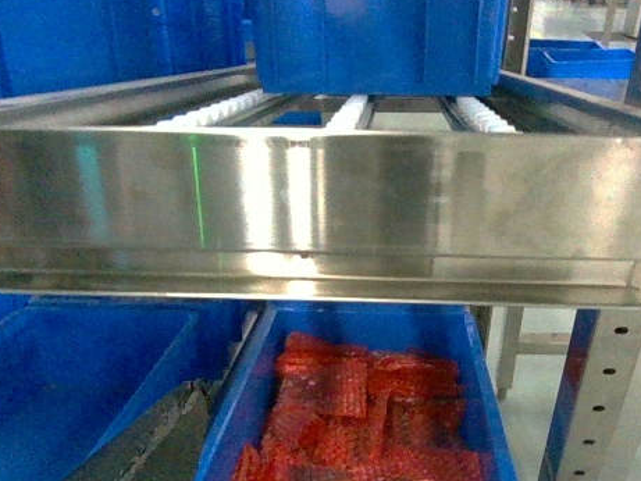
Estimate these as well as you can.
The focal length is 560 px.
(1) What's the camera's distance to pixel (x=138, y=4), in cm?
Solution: 75.1 centimetres
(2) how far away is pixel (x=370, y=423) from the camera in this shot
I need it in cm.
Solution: 79.2 centimetres
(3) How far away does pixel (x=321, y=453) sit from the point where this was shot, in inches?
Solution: 28.5 inches
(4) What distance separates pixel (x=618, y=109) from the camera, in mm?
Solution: 395 millimetres
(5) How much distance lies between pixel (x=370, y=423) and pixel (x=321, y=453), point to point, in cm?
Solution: 9.9 centimetres
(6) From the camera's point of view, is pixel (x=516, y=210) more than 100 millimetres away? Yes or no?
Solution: yes
